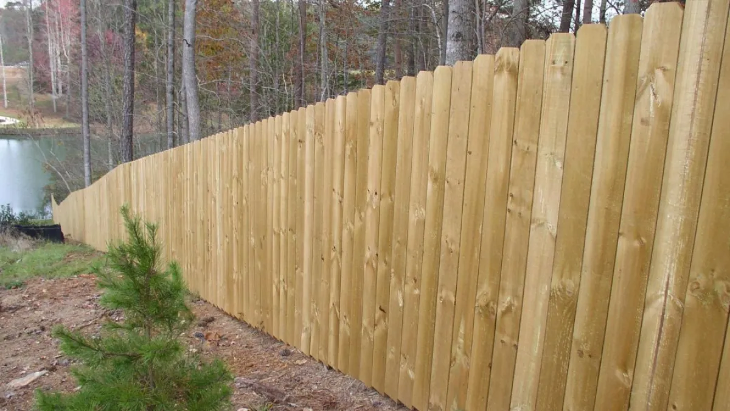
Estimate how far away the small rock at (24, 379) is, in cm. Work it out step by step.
Edge pixels: (7, 386), (47, 371)
Physical span ≈ 31.0 cm
Span in pixels = √((47 - 7)² + (386 - 371)²) = 43 px
Focal length ≈ 470 px
Depth = focal length · physical span / span in pixels = 470 · 31.0 / 43 = 338.8 cm
